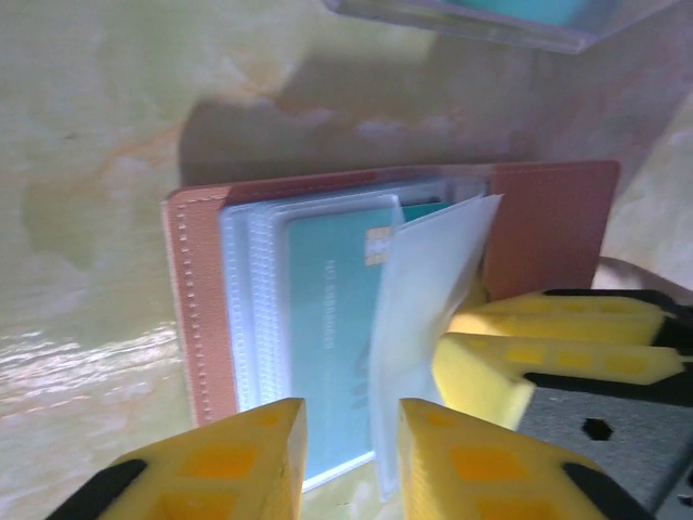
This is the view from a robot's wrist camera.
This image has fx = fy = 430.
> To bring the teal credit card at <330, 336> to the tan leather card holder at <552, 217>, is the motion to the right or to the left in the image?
right
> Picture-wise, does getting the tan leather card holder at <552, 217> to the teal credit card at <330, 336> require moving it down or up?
down
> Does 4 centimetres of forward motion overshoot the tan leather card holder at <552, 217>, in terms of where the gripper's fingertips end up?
nope
